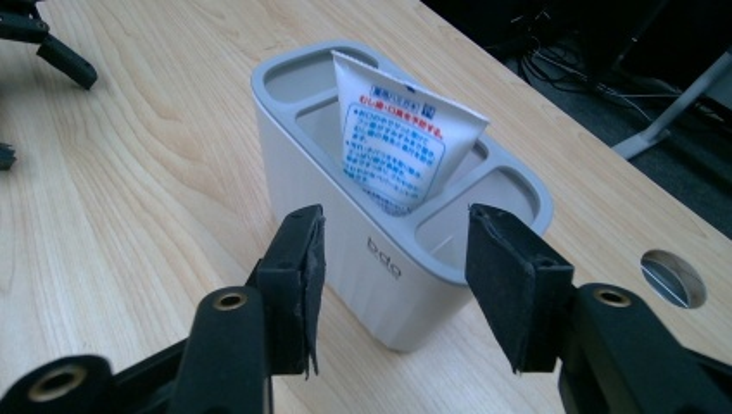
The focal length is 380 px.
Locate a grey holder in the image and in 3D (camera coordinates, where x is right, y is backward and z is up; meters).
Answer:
(285, 111), at (-0.037, -0.173, 0.044)

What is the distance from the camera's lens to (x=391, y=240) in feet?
0.471

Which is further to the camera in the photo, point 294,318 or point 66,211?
point 66,211

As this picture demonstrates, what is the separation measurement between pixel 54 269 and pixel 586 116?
5.827 feet

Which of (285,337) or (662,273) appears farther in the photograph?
(662,273)

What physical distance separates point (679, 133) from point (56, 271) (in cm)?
204.4

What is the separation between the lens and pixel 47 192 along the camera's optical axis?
258mm

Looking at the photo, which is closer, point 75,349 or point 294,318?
point 294,318

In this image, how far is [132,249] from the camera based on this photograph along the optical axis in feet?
0.797

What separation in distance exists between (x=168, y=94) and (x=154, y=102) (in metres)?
0.015

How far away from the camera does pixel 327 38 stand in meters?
0.415

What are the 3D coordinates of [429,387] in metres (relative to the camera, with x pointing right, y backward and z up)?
(0.037, -0.220, -0.106)

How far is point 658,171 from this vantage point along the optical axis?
4.609 ft

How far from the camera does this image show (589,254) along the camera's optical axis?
0.294 metres

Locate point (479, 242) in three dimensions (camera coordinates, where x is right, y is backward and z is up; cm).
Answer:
(2.8, -9.1, -0.9)

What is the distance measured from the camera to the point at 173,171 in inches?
11.12

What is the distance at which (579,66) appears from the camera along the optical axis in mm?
1759

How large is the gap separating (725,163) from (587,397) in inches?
79.25
